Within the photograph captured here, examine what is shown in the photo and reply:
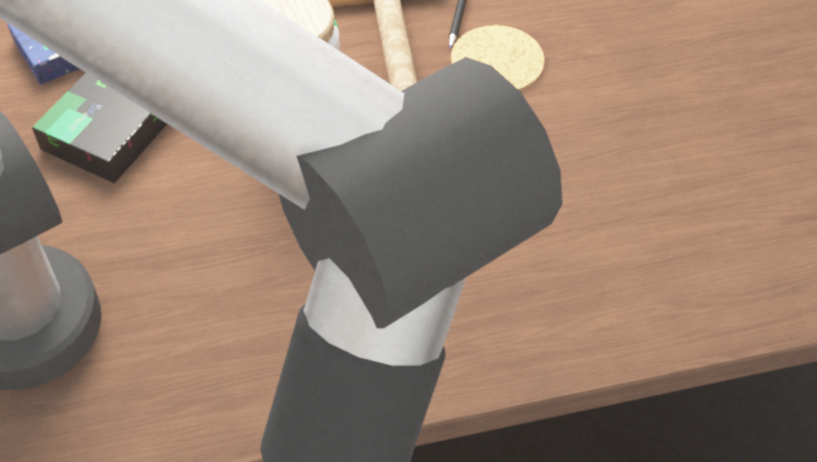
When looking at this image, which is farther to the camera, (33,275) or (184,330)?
(184,330)

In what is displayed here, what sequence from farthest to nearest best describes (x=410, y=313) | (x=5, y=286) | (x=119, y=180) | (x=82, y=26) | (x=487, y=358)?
(x=119, y=180) > (x=487, y=358) > (x=5, y=286) > (x=410, y=313) > (x=82, y=26)

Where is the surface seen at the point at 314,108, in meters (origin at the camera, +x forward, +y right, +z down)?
(0.464, -0.039, -0.050)

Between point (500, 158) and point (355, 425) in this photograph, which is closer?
point (500, 158)

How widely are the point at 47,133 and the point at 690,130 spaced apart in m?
0.56

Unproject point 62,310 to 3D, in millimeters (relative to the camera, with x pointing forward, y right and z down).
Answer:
(848, -260, 60)

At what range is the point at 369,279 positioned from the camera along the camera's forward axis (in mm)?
467

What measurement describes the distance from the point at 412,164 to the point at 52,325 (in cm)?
47.3

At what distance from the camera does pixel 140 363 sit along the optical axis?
0.86 meters

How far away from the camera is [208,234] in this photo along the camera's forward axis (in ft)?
3.07

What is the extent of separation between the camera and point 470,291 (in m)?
0.90

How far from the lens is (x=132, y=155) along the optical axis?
3.193 feet

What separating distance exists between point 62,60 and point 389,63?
298mm

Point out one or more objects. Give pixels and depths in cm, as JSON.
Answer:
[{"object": "box", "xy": [96, 129], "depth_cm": 96.2}]

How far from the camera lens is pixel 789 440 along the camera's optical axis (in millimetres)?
1722

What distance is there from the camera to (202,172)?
3.195 feet

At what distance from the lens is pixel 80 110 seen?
97.5cm

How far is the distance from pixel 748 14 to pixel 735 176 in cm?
20.8
